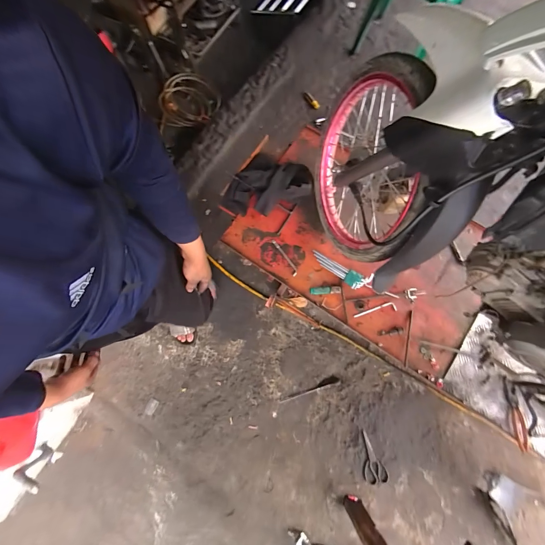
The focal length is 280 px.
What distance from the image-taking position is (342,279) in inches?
38.56

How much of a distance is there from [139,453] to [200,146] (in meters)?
1.538

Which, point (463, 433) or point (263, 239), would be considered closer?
point (263, 239)

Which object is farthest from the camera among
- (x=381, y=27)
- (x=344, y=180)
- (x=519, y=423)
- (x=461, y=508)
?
(x=381, y=27)

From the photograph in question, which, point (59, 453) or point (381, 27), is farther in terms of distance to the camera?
point (381, 27)

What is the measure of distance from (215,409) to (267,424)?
24.6cm

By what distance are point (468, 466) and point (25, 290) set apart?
5.480 feet

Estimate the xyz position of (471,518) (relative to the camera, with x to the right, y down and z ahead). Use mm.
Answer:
(830, 1028, 1163)

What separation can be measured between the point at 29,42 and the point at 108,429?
1.524 meters

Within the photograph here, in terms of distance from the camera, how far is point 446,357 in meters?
0.938

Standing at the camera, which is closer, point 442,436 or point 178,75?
point 442,436

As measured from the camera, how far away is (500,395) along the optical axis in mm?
908

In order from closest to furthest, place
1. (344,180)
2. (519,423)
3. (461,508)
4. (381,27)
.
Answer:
(344,180)
(519,423)
(461,508)
(381,27)

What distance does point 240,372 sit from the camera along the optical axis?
133.1 cm

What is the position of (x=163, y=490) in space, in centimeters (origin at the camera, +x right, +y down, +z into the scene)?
(-47.8, 96.1, 122.5)

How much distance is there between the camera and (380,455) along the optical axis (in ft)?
4.048

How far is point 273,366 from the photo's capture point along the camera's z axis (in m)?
1.336

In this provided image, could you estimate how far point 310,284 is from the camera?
3.281 feet

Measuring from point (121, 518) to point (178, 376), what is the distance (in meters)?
0.611

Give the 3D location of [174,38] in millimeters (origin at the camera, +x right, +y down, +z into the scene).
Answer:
(-593, -1420, 1693)

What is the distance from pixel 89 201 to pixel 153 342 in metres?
1.271

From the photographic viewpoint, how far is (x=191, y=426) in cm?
126.5

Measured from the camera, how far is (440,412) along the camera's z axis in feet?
4.154
